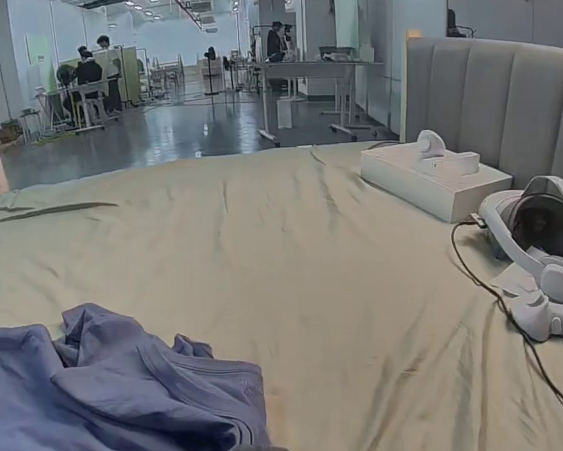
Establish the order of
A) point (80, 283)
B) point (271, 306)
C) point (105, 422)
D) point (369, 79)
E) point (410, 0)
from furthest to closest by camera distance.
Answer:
1. point (369, 79)
2. point (410, 0)
3. point (80, 283)
4. point (271, 306)
5. point (105, 422)

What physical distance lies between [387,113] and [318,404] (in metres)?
3.77

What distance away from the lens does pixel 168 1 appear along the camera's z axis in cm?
616.0

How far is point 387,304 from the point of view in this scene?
44.1 cm

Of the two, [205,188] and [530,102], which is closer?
[530,102]

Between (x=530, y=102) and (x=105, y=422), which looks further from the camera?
(x=530, y=102)

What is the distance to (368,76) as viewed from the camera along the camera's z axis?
4135mm

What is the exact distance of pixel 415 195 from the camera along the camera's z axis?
71.3 cm

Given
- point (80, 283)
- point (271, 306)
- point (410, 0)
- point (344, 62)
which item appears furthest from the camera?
point (344, 62)

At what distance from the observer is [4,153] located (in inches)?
189.27

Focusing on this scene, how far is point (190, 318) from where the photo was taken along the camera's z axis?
1.396 feet

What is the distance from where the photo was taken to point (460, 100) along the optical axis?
0.86m

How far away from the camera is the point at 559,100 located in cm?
56.0

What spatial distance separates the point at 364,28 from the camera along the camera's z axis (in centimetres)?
360.0

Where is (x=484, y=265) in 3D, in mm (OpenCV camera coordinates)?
(310, 50, 517)

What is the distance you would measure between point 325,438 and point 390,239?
14.99 inches

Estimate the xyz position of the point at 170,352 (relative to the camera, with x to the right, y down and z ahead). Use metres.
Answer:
(-0.103, 0.115, 0.321)

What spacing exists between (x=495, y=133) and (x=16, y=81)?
7.43 m

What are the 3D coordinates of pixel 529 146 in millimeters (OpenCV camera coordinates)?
(502, -180, 653)

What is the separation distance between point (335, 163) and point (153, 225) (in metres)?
0.51

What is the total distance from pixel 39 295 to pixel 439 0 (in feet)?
9.77

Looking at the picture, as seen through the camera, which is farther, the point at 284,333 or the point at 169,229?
the point at 169,229

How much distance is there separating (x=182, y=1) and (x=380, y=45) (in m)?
4.44
